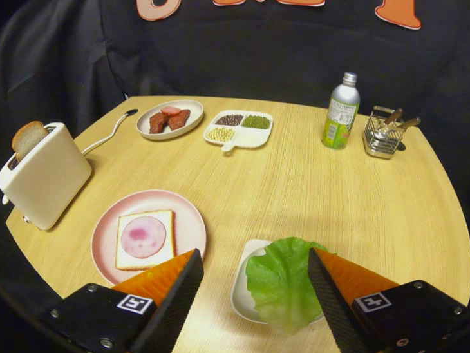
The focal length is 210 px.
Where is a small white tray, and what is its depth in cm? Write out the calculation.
Pixel: (249, 137)
Opposite edges: (204, 131), (270, 131)
Size in pixels = 270 − 204 = 66 px
Real size ≈ 16.7 cm
Depth = focal length × real size / size in pixels = 210 × 16.7 / 66 = 53.1 cm
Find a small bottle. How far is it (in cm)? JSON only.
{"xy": [344, 105], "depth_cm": 37.8}
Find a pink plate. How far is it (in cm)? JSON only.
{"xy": [149, 200], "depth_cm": 34.5}
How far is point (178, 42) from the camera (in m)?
0.667
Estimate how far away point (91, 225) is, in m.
0.310
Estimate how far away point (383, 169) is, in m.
0.416
